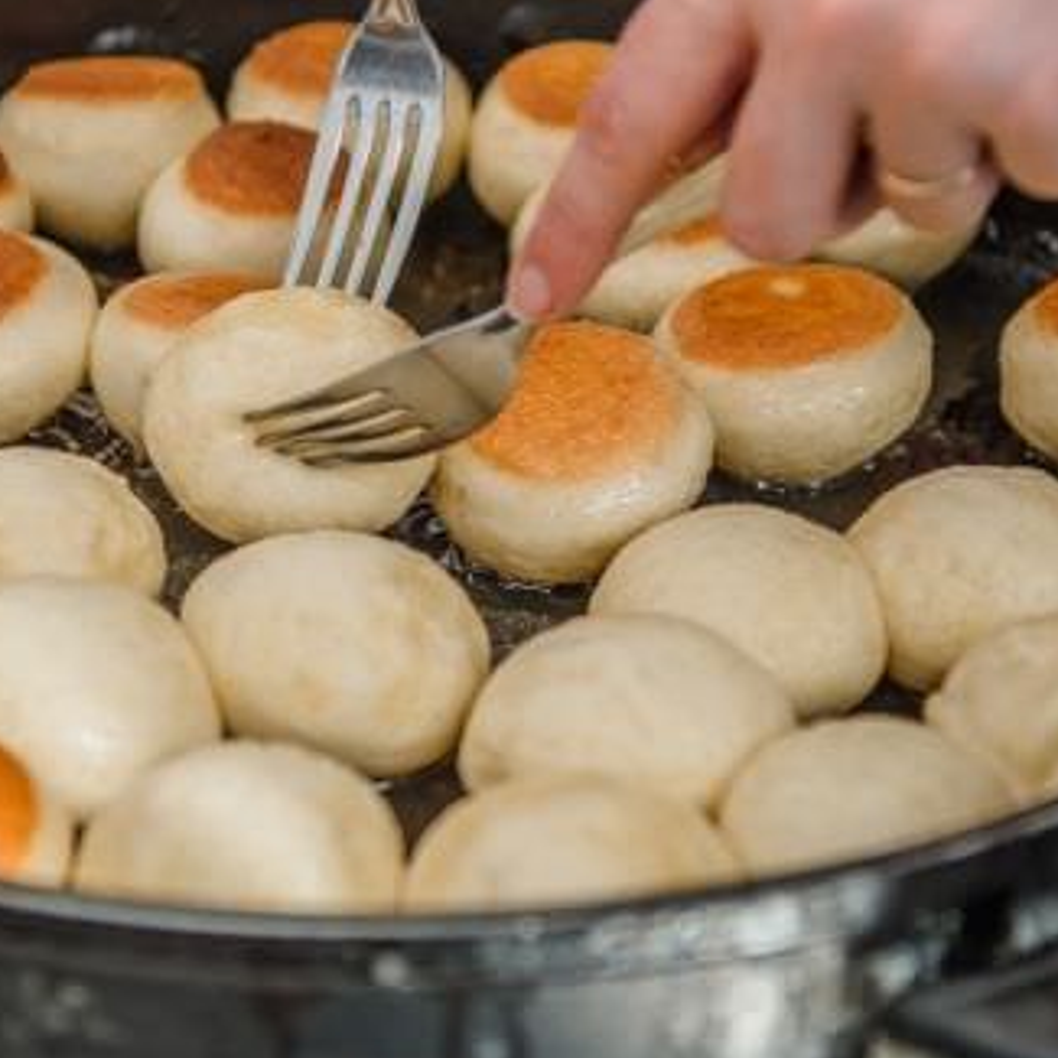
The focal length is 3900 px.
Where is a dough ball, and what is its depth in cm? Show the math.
Location: (623, 708)
Edges: (470, 717), (786, 701)
Apparent size = √((786 - 470)² + (717 - 701)²) = 316 px
Real size ≈ 5.8 cm
Distance = focal length × real size / apparent size = 3900 × 5.8 / 316 = 71.6 cm
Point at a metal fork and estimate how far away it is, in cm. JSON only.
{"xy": [382, 86], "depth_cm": 86.3}
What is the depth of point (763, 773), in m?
0.708
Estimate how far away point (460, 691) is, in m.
0.748
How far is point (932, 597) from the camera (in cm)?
77.0
